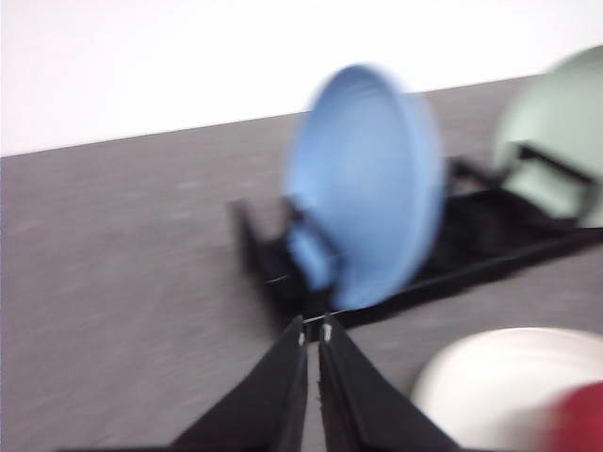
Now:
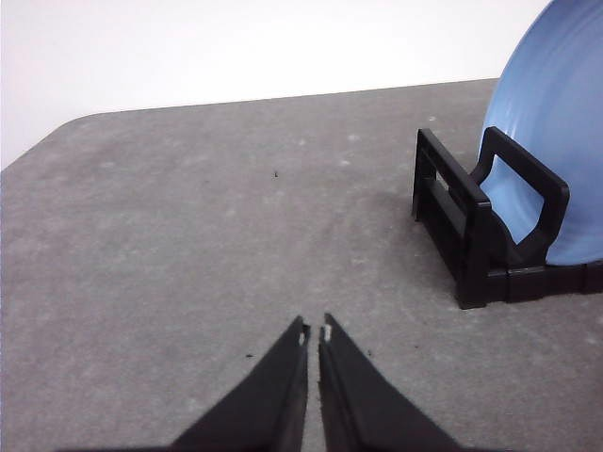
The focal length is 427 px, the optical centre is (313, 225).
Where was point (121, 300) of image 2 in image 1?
out of view
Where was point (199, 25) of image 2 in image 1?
[8, 76]
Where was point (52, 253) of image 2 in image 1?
out of view
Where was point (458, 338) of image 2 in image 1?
hidden
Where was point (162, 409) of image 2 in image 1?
out of view
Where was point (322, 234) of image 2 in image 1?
[162, 300]
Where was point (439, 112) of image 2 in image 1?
[267, 152]
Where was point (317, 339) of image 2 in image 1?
on the gripper
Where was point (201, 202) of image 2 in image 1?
[32, 281]
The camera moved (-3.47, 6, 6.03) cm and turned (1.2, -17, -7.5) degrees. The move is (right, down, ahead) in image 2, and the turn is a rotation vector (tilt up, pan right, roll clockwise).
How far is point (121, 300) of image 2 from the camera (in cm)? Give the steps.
In image 1: out of view, so can't triangulate
Depth by eye ≈ 31.8 cm
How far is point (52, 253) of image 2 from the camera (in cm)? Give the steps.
In image 1: out of view, so can't triangulate
Depth by eye ≈ 37.9 cm
